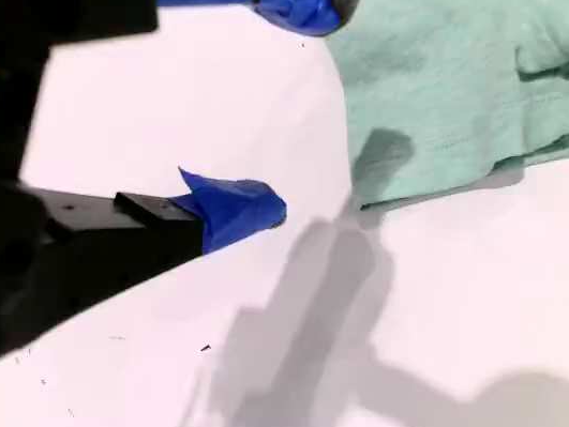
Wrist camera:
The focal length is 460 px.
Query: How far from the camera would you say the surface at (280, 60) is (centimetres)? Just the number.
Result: 17.5
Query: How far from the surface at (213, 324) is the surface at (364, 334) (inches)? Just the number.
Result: 2.5
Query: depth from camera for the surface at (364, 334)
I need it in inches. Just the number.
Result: 5.5
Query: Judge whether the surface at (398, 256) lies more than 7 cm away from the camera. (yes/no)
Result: Yes.
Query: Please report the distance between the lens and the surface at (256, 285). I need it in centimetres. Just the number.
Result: 16.7
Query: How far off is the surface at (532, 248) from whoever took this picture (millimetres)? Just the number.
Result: 114
